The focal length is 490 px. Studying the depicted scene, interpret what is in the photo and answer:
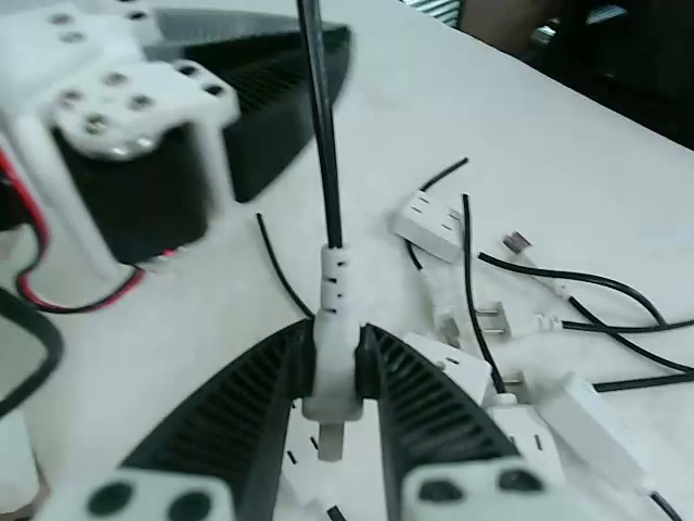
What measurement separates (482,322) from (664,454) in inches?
4.50

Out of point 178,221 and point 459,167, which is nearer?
point 178,221

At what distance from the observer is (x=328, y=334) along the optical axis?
12.4 centimetres

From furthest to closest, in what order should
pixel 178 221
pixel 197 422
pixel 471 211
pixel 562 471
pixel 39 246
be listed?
pixel 471 211 > pixel 39 246 > pixel 562 471 > pixel 178 221 > pixel 197 422

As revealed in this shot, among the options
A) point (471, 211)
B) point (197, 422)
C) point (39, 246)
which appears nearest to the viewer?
point (197, 422)

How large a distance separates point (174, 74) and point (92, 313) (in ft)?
0.671

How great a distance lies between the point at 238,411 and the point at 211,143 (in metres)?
0.061

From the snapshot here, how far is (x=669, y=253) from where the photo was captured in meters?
0.348

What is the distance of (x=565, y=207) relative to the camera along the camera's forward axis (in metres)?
0.367

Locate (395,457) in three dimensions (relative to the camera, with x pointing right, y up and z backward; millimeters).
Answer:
(7, -34, -85)

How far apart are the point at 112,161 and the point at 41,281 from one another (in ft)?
0.740

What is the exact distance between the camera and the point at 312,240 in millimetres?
323

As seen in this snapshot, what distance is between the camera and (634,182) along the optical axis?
39.2 cm

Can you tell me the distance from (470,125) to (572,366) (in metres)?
0.223

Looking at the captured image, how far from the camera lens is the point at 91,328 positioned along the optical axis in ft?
0.882

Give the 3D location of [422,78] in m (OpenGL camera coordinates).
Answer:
(0.061, 0.169, -0.454)

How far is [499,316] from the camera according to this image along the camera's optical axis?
0.978ft

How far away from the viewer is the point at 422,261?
32.2 centimetres

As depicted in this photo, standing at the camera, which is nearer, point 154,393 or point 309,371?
point 309,371

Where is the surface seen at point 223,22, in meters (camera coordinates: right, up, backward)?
(-0.041, 0.073, -0.151)

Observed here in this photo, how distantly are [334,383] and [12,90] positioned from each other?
9.7cm

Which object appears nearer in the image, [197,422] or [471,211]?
[197,422]

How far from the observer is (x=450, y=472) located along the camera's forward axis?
0.255 feet
